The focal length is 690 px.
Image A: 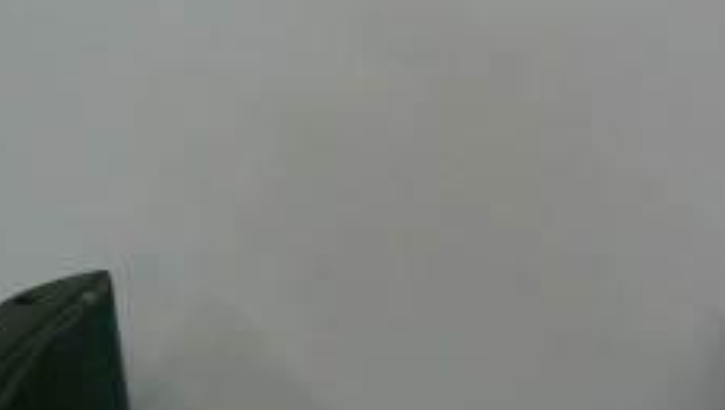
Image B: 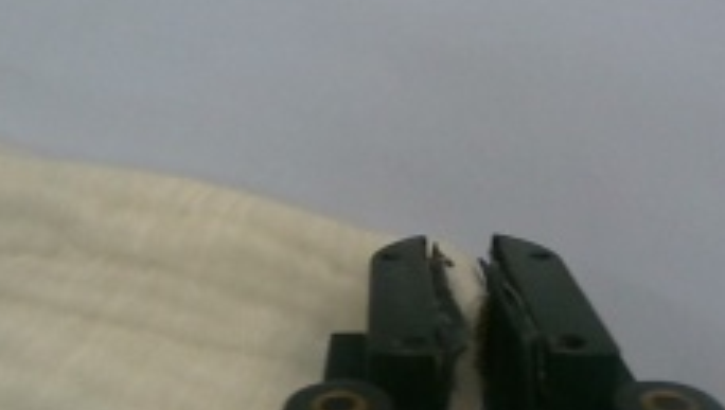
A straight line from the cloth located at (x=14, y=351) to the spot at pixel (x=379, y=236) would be 0.068 metres long.
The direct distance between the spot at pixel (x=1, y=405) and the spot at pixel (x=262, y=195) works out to 0.057 metres.
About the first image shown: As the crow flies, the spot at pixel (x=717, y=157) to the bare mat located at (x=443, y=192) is 0.054 metres.
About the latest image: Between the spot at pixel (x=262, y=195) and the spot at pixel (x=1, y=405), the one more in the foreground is the spot at pixel (x=1, y=405).
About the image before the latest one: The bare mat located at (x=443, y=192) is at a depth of 0.129 metres.
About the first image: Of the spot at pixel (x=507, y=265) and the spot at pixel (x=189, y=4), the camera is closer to the spot at pixel (x=507, y=265).
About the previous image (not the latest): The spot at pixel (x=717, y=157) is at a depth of 0.130 metres.
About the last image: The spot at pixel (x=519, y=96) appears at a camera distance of 0.155 metres.
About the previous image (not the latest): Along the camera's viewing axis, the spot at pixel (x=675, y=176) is 0.129 metres out.
